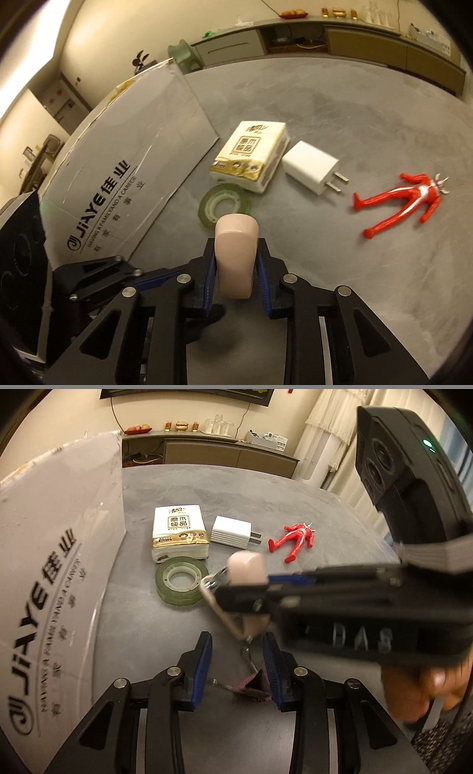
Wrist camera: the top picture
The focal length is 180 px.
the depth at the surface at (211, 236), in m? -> 0.164 m
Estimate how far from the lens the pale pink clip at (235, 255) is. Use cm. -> 9.9 cm
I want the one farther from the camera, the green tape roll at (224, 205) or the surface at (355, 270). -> the green tape roll at (224, 205)
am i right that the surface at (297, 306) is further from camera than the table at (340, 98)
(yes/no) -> no
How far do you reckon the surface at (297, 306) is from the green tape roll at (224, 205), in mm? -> 123 mm
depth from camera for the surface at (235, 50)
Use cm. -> 114.0 cm
